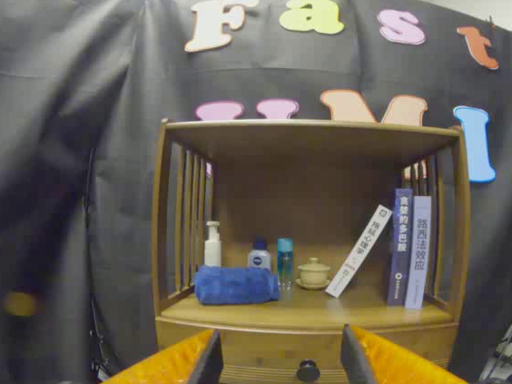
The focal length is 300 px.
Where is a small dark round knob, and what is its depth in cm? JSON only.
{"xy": [308, 370], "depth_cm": 39.0}
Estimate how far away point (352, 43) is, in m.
0.870
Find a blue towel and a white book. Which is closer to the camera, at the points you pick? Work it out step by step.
Blue towel: pixel (223, 284), depth: about 55.8 cm
White book: pixel (376, 225), depth: about 62.0 cm
Comparison: 55.8 < 62.0
Closer: blue towel
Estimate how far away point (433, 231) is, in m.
0.562
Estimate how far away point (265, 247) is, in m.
0.774
